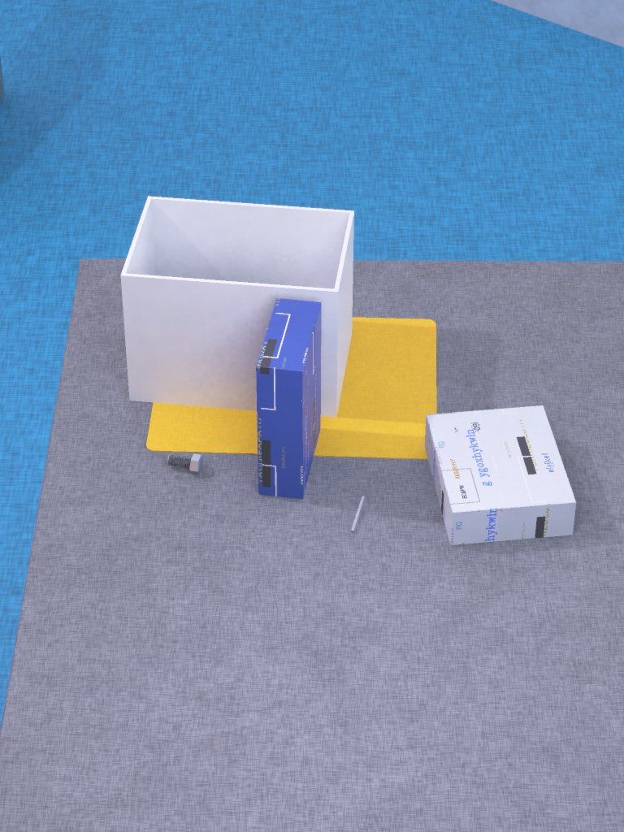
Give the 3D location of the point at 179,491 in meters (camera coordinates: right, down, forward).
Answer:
(-0.180, 0.104, 2.740)

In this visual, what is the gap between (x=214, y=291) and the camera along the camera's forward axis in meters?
2.749

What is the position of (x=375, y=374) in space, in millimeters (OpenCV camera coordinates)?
(93, -61, 2940)

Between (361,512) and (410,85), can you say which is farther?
(410,85)

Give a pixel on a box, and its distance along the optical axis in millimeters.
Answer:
(288, 397), 2617 millimeters

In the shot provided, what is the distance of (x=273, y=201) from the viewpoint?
4922 millimetres

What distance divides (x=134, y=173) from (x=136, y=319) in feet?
7.478

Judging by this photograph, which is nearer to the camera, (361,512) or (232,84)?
(361,512)

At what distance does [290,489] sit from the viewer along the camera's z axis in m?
2.718

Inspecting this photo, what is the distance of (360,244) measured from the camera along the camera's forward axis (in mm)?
4778

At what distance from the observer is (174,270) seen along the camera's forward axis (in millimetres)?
2976

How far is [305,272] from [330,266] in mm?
40

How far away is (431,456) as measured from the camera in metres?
2.753

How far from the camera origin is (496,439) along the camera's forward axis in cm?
273.3

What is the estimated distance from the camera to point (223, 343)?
2.804 m

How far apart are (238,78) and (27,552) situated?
6.205 ft

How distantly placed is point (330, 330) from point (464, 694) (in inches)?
22.77

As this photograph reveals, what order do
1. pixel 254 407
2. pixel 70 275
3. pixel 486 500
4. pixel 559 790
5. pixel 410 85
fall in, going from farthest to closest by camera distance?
pixel 410 85
pixel 70 275
pixel 254 407
pixel 486 500
pixel 559 790
